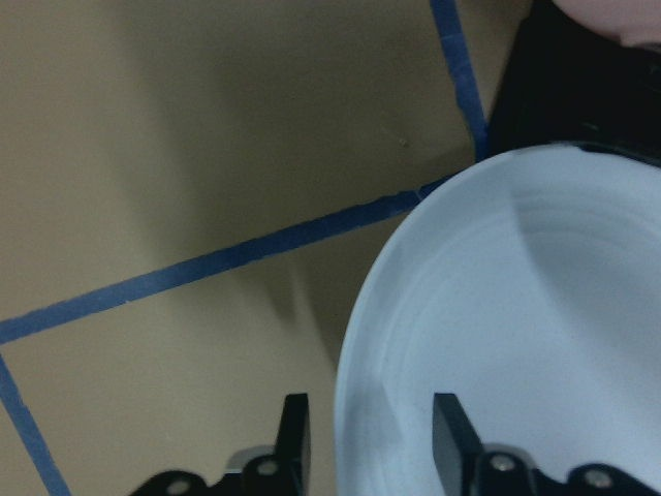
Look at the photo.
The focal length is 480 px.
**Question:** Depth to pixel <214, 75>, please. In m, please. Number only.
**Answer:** 0.194

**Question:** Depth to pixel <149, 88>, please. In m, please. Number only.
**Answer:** 0.194

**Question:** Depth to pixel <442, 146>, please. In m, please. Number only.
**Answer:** 0.203

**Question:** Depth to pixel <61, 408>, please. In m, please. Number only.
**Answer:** 0.217

